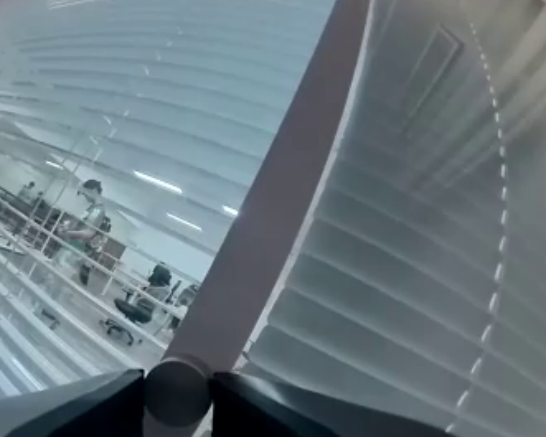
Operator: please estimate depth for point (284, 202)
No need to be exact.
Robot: 13 centimetres.
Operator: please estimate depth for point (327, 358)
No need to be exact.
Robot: 13 centimetres.
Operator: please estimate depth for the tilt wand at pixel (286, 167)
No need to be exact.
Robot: 13 centimetres.
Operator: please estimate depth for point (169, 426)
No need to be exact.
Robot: 8 centimetres.
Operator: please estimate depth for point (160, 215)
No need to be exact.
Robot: 17 centimetres.
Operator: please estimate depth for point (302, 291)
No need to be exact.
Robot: 14 centimetres.
